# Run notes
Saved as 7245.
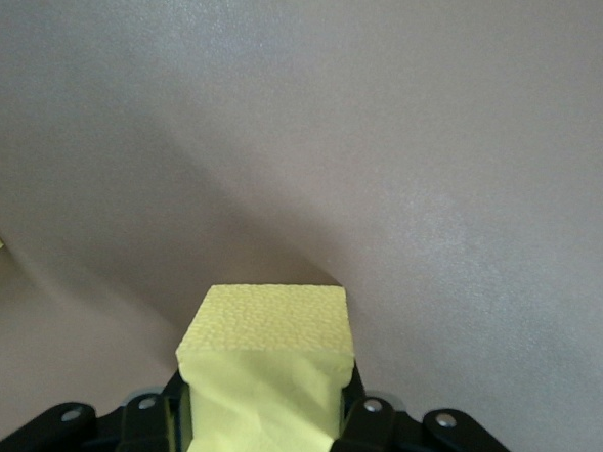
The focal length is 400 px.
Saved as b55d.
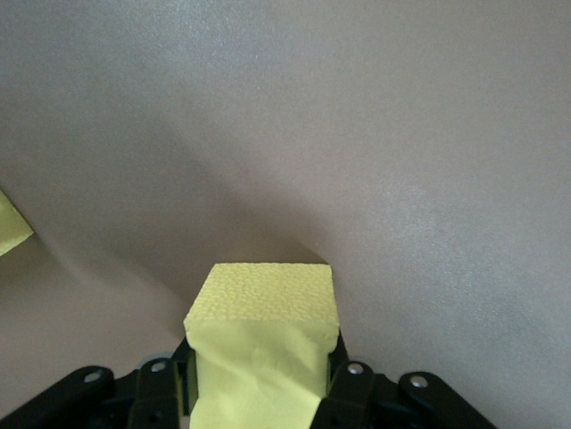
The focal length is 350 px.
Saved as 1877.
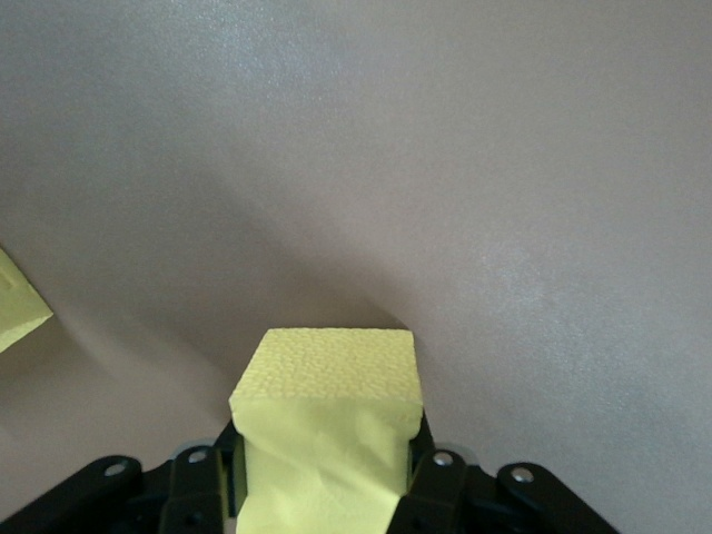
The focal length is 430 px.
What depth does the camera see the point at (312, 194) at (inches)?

About 7in.

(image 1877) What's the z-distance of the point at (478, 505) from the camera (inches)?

About 4in.

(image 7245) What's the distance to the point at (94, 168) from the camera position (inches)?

About 7in.

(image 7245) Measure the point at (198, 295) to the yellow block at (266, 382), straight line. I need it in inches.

About 3in.

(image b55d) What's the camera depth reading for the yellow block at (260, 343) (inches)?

About 5in.

